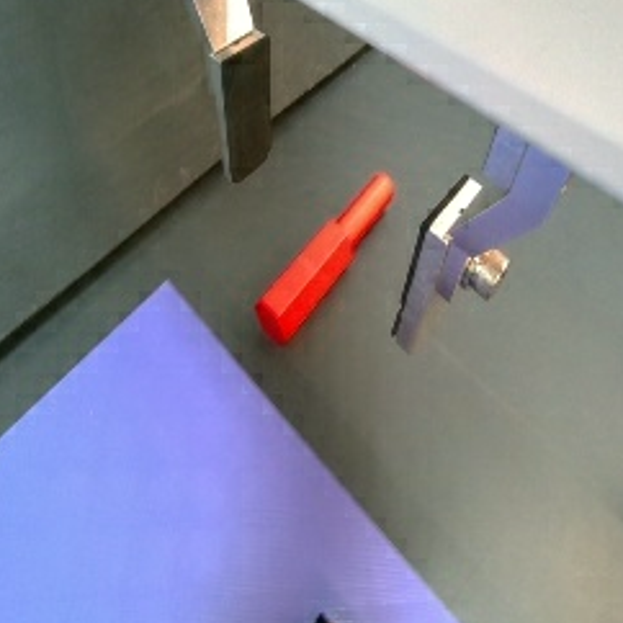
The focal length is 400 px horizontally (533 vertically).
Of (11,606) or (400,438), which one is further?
(400,438)

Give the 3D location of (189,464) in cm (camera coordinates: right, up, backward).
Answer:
(-3.7, -3.5, -12.1)

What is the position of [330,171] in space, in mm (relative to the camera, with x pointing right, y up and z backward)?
(12, 68, -262)

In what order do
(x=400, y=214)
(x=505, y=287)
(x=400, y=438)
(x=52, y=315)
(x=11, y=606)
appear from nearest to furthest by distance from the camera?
(x=11, y=606)
(x=400, y=438)
(x=52, y=315)
(x=505, y=287)
(x=400, y=214)

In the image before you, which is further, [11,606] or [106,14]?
[106,14]

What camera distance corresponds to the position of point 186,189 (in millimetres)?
250

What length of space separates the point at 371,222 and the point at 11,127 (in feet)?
0.610

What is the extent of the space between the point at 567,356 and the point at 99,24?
0.905 ft

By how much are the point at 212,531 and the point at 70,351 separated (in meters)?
0.129

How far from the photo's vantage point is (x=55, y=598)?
0.340 feet

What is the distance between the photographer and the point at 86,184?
20.7 centimetres

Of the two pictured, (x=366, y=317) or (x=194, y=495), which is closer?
(x=194, y=495)

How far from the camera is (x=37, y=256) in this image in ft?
0.640

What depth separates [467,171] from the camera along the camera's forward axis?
0.880 feet

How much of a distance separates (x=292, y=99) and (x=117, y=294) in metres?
0.154

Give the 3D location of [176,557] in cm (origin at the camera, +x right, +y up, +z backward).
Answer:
(-3.8, -5.1, -11.0)

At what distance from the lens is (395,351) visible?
8.09 inches

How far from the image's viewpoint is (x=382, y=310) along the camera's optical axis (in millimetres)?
216

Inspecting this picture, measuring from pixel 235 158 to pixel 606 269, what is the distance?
215mm

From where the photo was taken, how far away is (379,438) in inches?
7.26

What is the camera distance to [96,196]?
21.0cm

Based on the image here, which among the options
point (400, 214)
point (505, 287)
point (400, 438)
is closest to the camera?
point (400, 438)
